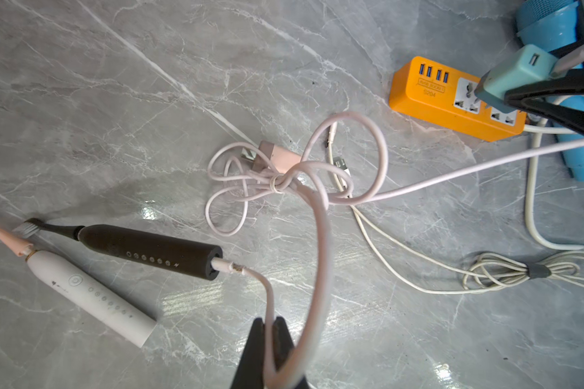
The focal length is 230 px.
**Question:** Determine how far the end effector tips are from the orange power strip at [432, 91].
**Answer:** 30.1 centimetres

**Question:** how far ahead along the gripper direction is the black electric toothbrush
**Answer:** 9.1 centimetres

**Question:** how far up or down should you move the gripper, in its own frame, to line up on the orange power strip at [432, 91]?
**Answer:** 7.4 centimetres up

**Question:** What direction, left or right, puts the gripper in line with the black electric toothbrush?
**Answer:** Left

